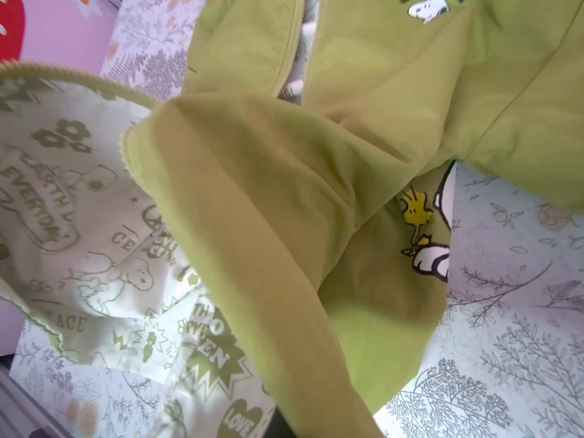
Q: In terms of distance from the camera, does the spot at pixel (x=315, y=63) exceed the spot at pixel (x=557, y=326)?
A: Yes.
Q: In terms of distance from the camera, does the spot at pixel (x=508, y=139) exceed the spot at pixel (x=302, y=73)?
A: No.
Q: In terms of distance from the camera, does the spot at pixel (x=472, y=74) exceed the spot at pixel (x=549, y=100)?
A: Yes.
